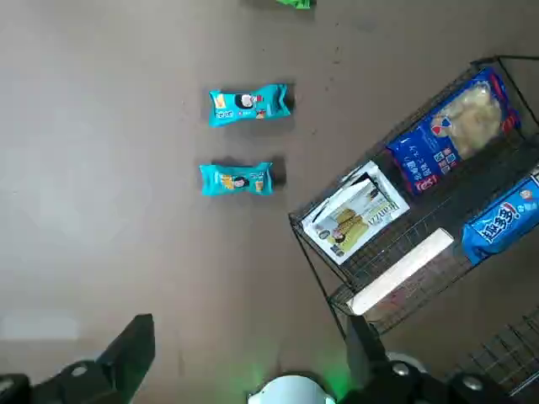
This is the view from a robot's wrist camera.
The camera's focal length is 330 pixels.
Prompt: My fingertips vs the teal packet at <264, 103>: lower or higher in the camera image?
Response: lower

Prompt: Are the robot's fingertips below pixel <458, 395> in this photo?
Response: no

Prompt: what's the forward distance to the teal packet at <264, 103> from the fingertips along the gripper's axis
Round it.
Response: roughly 15 in

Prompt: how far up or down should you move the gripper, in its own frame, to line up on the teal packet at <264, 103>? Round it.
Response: up by 7 in

